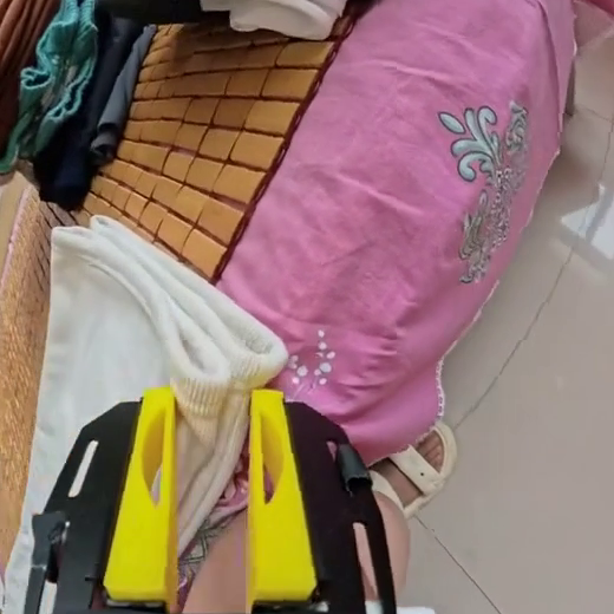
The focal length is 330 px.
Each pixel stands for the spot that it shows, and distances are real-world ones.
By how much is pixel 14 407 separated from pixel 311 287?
3.043ft

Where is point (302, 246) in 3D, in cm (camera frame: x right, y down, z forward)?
(-0.2, -4.0, 22.4)

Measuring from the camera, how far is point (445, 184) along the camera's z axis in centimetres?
21.3

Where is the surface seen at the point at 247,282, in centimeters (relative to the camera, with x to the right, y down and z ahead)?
(-4.3, -1.8, 24.1)

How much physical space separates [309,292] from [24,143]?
1.709 ft

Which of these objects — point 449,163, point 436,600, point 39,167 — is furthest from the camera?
point 436,600

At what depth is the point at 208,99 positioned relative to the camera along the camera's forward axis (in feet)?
0.980

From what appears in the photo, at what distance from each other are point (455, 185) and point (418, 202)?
0.032 meters

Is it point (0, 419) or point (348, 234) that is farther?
point (0, 419)

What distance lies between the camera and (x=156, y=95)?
367mm

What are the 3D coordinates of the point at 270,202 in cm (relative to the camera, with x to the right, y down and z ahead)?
(-2.3, -7.6, 24.2)

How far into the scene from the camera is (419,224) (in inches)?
8.49

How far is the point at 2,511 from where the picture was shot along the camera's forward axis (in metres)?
0.696

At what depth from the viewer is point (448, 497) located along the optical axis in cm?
71.5

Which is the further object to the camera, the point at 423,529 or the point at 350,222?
the point at 423,529

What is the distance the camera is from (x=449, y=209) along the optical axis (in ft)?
0.709

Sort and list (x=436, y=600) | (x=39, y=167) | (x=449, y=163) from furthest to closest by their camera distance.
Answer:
1. (x=436, y=600)
2. (x=39, y=167)
3. (x=449, y=163)

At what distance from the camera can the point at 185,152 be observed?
307mm

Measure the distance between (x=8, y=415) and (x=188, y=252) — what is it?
3.020ft

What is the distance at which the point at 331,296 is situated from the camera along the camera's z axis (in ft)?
0.732

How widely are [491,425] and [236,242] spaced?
73.5cm

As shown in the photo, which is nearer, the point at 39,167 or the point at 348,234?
the point at 348,234

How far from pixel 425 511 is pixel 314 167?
83.7 centimetres
